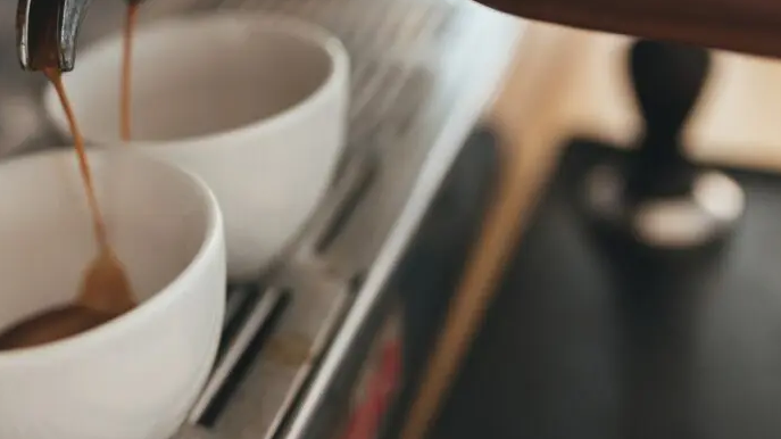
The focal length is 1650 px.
Of the cup rim at (x=58, y=346) and the white ceramic cup at (x=226, y=116), the lower depth value goes to the cup rim.
Comparing the point at (x=41, y=257) with the point at (x=689, y=188), the object at greater depth is the point at (x=689, y=188).
As far as I can tell, the point at (x=118, y=374) is 36.4 cm from the camera.
The estimated distance from the point at (x=41, y=257) to the white ceramic cup at (x=226, y=116) is 9.4 cm.
Straight-line distance, the cup rim at (x=58, y=346) to the point at (x=689, y=188): 32.2 cm.
The range from the camera to the point at (x=765, y=243) is 58.5 cm.
